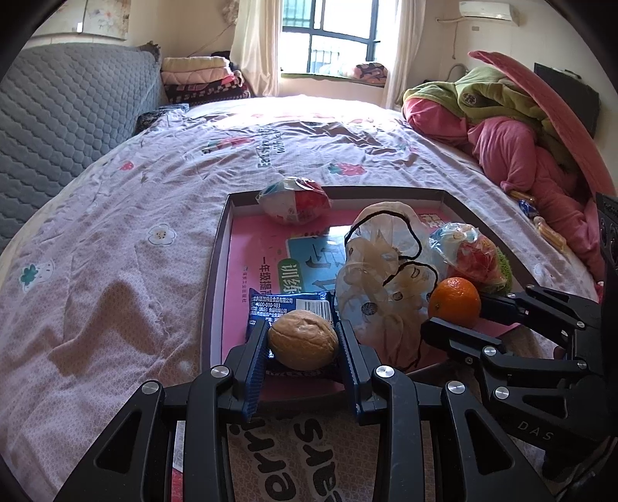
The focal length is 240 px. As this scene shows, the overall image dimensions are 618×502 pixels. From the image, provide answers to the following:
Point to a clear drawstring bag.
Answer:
[382, 270]

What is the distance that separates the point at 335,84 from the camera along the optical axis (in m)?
2.170

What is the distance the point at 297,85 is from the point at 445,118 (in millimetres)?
2123

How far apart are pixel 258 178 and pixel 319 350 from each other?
0.314m

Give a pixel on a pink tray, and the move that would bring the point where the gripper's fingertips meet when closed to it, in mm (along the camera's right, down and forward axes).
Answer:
[217, 270], offset (-71, -30, 54)

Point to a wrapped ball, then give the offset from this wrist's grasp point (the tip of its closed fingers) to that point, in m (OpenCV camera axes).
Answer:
(296, 201), offset (-0.009, -0.097, 0.099)

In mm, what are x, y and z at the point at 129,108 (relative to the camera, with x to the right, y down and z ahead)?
(-819, -728, 693)

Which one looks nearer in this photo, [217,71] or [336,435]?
[336,435]

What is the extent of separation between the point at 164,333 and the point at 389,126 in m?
0.880

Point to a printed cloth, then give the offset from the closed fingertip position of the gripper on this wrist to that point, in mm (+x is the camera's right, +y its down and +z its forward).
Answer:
(309, 463), offset (2, 73, -34)

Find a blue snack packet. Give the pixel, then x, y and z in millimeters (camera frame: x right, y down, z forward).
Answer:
(290,303), at (-10, 25, 151)

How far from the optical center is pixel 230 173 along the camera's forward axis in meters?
0.352

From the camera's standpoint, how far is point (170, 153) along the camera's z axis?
417mm

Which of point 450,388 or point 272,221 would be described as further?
point 272,221

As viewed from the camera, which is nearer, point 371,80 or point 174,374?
point 174,374

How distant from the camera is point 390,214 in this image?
14.0 cm

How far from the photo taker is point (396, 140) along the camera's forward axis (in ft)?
1.844

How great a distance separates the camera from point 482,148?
1.733 feet

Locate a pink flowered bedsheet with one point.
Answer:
[116,232]

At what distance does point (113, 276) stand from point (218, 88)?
175.2cm

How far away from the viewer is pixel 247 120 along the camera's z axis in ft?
2.067

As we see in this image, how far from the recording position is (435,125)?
2.313 ft

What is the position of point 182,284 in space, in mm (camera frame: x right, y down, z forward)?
(-110, 17, 192)
